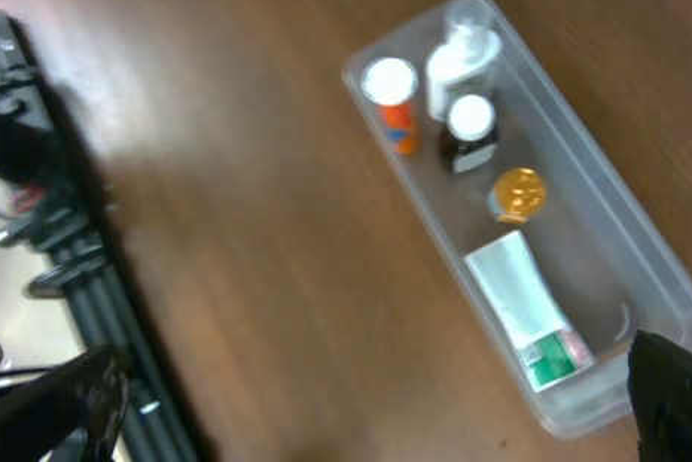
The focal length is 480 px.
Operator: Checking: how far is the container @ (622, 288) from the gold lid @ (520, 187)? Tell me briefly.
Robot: About 5.2 inches, straight-line.
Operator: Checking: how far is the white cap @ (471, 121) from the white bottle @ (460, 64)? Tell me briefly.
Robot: About 2.1 inches, straight-line.
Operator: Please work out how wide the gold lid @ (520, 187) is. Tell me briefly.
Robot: Approximately 1.6 inches.
